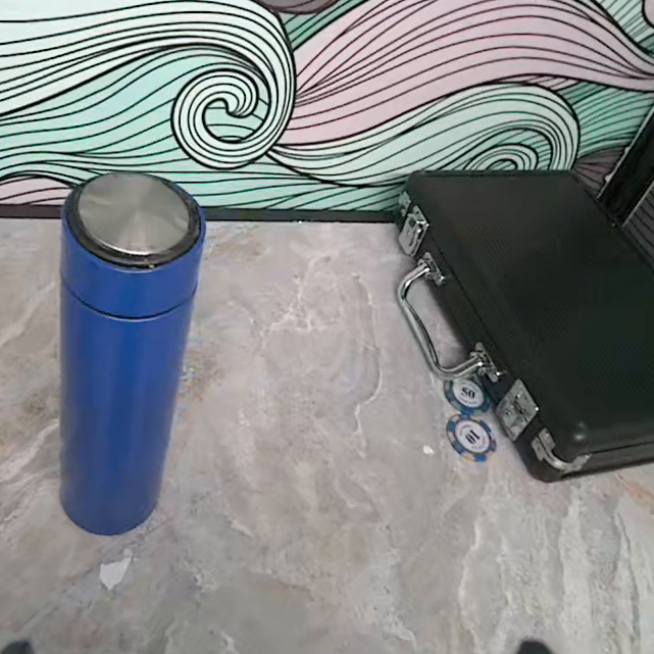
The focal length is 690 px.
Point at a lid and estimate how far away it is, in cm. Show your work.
Position in the image: (134, 216)
Edges: (69, 219), (201, 219)
Size in the image = 201 − 69 = 132 px
Real size ≈ 5.7 cm
Depth = focal length × real size ÷ size in the image = 690 × 5.7 ÷ 132 = 29.8 cm
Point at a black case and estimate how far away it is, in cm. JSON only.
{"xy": [609, 382], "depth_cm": 53.4}
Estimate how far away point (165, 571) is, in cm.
42.9
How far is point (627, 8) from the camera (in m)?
0.668
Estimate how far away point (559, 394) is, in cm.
51.4
